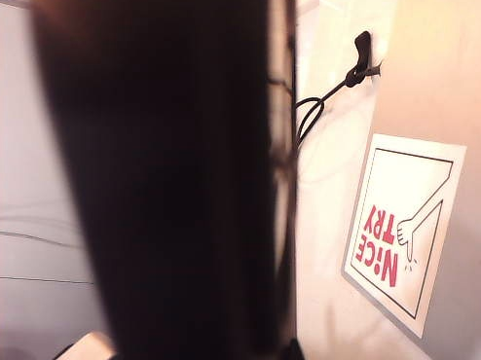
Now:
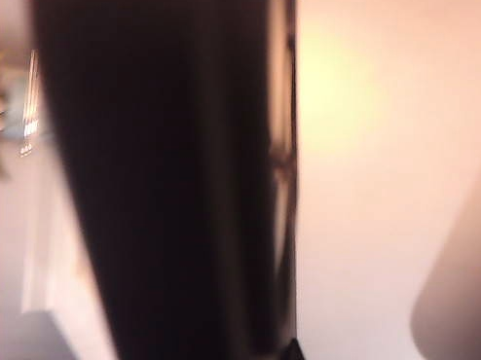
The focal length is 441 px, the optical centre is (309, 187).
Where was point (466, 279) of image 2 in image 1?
out of view
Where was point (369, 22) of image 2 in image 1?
out of view
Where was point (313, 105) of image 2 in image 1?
out of view
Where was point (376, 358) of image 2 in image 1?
out of view
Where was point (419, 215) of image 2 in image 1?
out of view
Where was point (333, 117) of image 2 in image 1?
out of view
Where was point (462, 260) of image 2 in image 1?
out of view
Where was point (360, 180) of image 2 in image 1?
out of view
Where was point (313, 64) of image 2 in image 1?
out of view
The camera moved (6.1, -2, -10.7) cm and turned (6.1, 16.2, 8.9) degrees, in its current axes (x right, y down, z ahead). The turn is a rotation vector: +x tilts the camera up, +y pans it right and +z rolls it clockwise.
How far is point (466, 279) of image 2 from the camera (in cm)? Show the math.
In image 1: out of view, so can't triangulate
Depth by eye: about 16.2 cm
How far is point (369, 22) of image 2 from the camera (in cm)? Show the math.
In image 1: out of view, so can't triangulate
Depth by eye: about 21.6 cm
